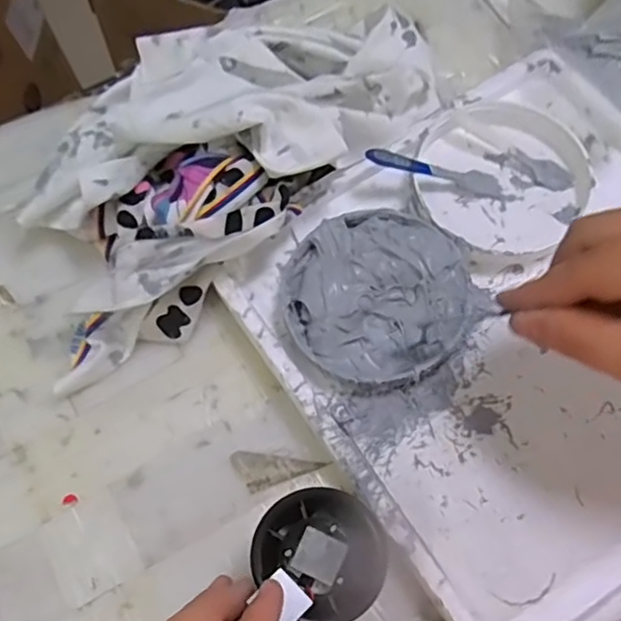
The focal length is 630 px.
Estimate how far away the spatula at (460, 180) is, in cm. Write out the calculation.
Opposite edges: (366, 151), (513, 196)
True size: about 8.8 cm
Size in pixels = sqrt((513 - 366)^2 + (196 - 151)^2) = 154 px
Distance from the camera = focal length * true size / size in pixels = 630 * 8.8 / 154 = 36.0 cm
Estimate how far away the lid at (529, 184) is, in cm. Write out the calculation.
Opposite edges: (411, 182), (593, 182)
True size: about 10.6 cm
Size in pixels = 593 - 411 = 182 px
Distance from the camera = focal length * true size / size in pixels = 630 * 10.6 / 182 = 36.7 cm
